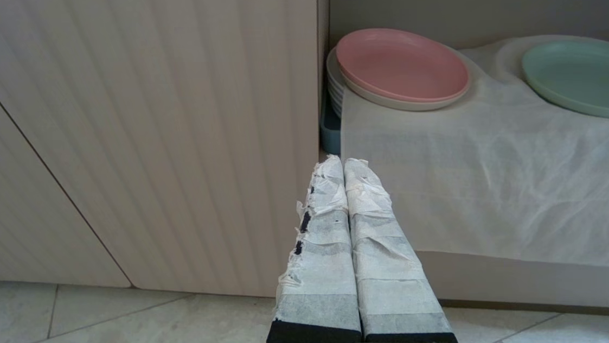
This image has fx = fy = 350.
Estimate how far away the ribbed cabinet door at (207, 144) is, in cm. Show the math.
Real size ≈ 39.0 cm
Edge pixels: (33, 144), (317, 144)
Apparent size = 317 − 33 = 284 px
Depth = focal length × real size ÷ apparent size = 350 × 39.0 ÷ 284 = 48.1 cm
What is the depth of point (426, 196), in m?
0.517
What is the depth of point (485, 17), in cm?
67.8
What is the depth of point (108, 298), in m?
0.822
